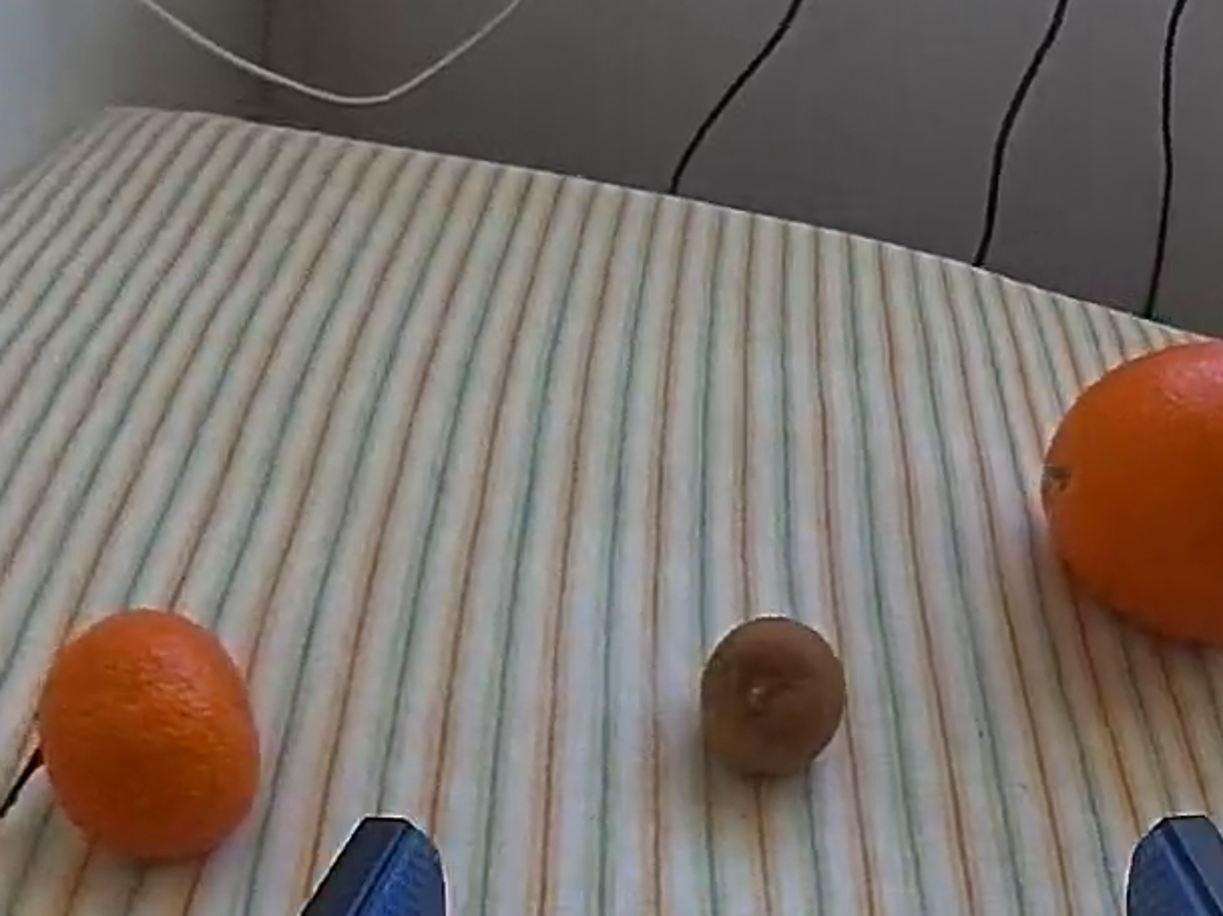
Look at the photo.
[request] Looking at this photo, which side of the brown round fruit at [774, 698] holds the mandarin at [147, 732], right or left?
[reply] left
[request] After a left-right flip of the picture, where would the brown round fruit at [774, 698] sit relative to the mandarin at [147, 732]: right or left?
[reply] left
